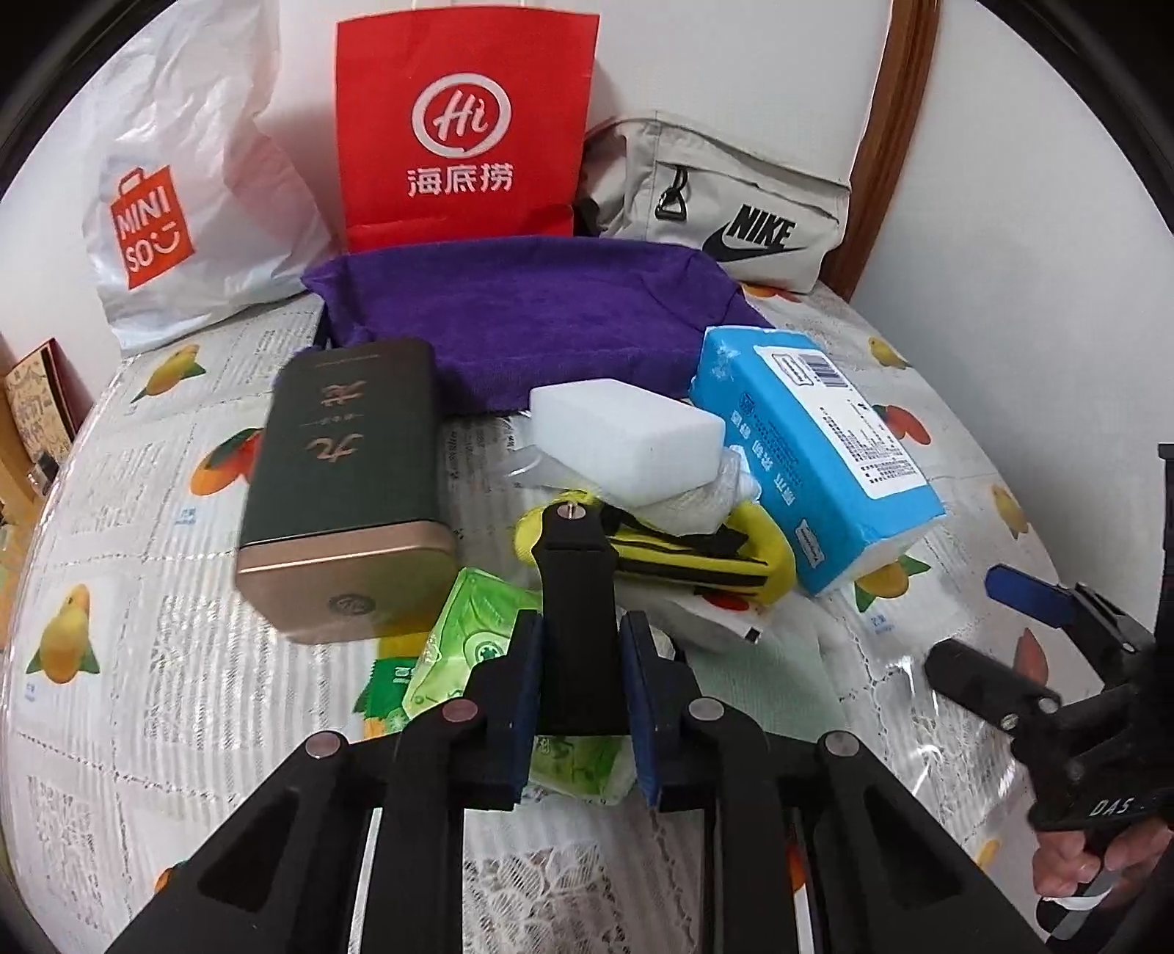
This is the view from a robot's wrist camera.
If you sort the green wipes pack near <470, 632> and the blue tissue pack near <808, 456> by negative x ascending, which is at index 0, the blue tissue pack near <808, 456> or the green wipes pack near <470, 632>?
the blue tissue pack

To crop this photo so the blue tissue pack near <808, 456> is cut out but the white sponge block near <624, 434> stays in, which side should be trimmed: right or left?
right

Which way do you tap the green wipes pack near <470, 632>, right or left in this view, to open the gap between it and the yellow-and-black pouch?
left

